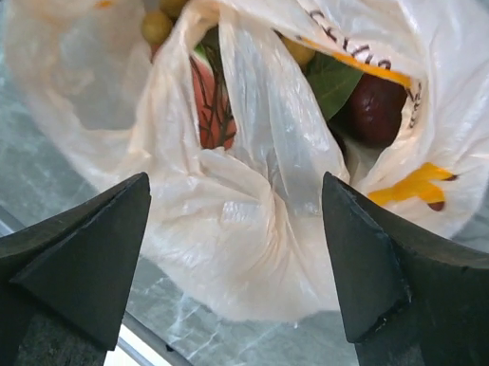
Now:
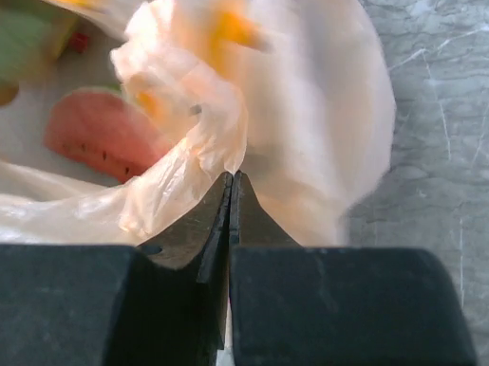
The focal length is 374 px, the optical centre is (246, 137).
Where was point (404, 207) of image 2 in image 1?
hidden
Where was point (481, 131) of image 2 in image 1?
out of view
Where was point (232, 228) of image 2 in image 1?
on the gripper
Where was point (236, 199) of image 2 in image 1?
on the gripper
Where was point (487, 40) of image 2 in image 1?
out of view
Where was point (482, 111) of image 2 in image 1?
out of view
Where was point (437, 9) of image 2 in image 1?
out of view
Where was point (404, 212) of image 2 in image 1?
hidden
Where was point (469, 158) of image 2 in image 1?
out of view
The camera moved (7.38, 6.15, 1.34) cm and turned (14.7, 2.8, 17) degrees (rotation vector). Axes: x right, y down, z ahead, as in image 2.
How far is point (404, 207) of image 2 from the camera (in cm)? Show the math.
In image 1: hidden, so can't triangulate
Depth by eye ≈ 20.6 cm
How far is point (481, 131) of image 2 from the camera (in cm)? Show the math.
In image 1: out of view, so can't triangulate
Depth by eye ≈ 20.4 cm
